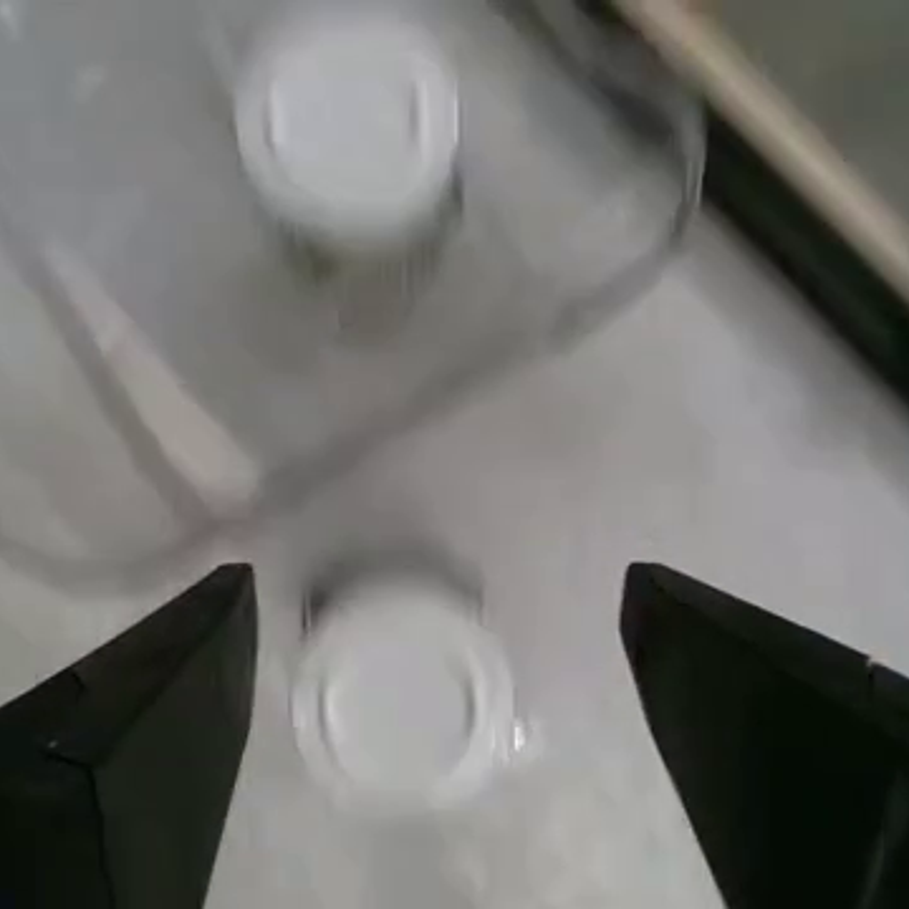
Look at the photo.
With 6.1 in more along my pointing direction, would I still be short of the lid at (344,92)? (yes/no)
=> No.
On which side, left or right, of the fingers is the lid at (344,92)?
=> left
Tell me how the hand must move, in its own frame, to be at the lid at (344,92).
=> 0.6 in to the left, 2.6 in up, 3.1 in forward.
